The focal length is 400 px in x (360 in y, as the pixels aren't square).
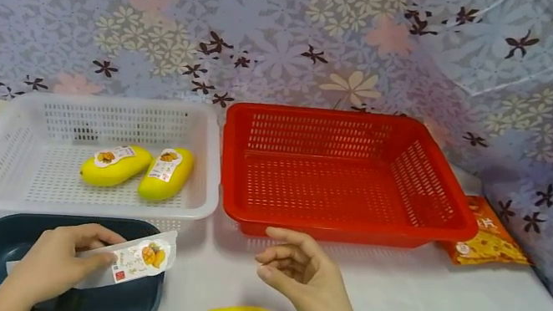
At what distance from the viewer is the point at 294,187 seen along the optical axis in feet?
2.43

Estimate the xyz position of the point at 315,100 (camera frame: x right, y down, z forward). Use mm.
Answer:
(65, -107, 717)

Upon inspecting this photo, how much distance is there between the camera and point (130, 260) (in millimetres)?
454

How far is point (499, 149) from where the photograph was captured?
709 millimetres

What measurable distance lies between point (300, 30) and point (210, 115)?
0.715ft

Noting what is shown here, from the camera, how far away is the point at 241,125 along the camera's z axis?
70.1cm

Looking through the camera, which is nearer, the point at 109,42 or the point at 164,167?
the point at 109,42

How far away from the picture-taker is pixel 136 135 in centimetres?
71.5

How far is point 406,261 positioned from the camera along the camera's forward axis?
66.2cm

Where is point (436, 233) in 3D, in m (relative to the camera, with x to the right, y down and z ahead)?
(0.235, 0.129, 0.668)

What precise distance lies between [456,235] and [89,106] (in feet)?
2.02

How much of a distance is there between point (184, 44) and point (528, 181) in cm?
60.3

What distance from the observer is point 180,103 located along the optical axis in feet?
2.30

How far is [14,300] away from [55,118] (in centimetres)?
41.8

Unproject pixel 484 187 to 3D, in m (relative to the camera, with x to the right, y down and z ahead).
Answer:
(0.370, 0.061, 0.811)

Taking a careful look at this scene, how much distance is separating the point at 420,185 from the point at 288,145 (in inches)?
9.05

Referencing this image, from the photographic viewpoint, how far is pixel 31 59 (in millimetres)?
577

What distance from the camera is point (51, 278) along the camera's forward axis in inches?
14.57

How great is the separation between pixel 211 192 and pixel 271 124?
0.735 ft
